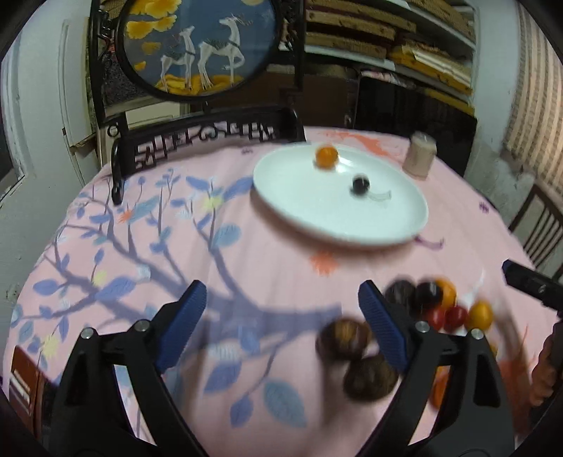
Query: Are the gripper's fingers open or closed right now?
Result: Open.
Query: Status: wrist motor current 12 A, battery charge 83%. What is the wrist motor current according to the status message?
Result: The wrist motor current is 12 A.
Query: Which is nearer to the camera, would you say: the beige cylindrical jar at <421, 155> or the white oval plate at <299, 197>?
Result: It looks like the white oval plate is nearer.
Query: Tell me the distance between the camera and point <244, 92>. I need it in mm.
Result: Looks like 948 mm.
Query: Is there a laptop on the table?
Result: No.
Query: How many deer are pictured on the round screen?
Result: Two deer.
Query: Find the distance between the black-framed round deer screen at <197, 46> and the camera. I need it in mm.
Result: About 250 mm.
